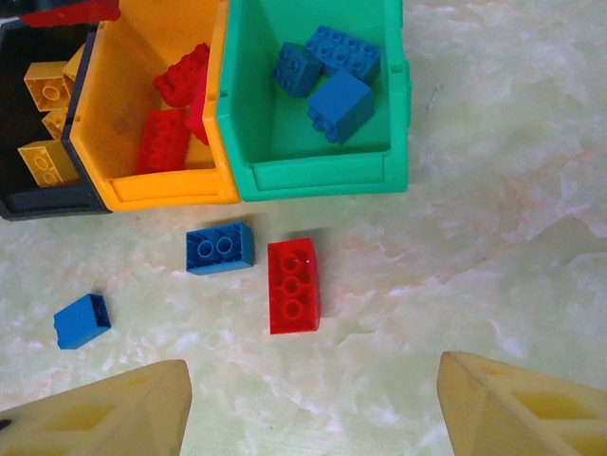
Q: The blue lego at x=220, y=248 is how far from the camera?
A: 28.3cm or so.
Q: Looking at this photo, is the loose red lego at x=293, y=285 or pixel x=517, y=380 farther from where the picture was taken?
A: The loose red lego at x=293, y=285 is more distant.
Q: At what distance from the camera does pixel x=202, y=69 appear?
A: It's 32.3cm away.
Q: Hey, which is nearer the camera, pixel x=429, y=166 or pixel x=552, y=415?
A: Looks like pixel x=552, y=415.
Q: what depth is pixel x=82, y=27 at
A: It's 33.6cm away.
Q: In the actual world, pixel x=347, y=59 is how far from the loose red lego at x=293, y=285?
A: approx 18.4cm
